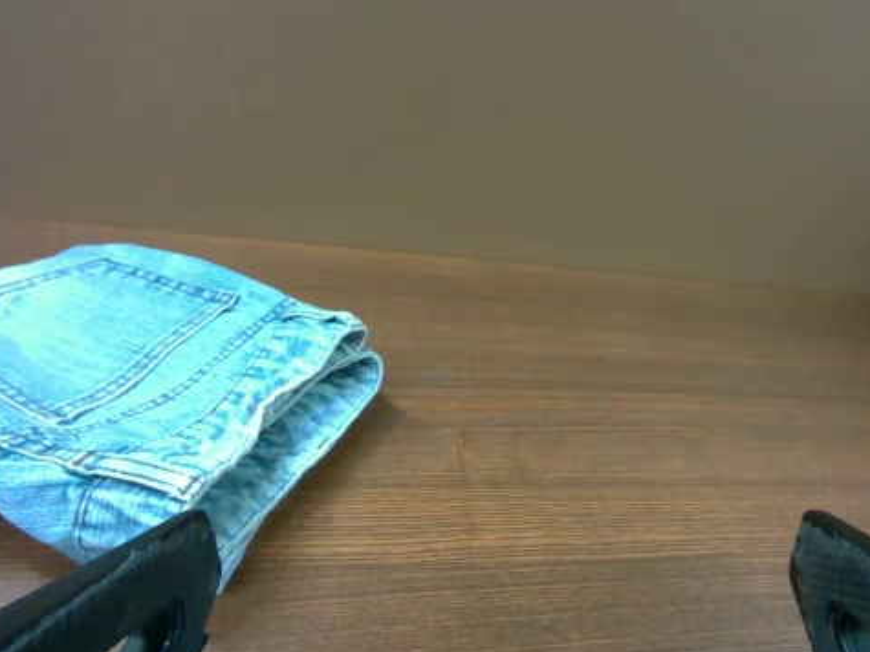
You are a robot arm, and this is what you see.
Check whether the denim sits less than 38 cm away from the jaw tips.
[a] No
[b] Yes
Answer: b
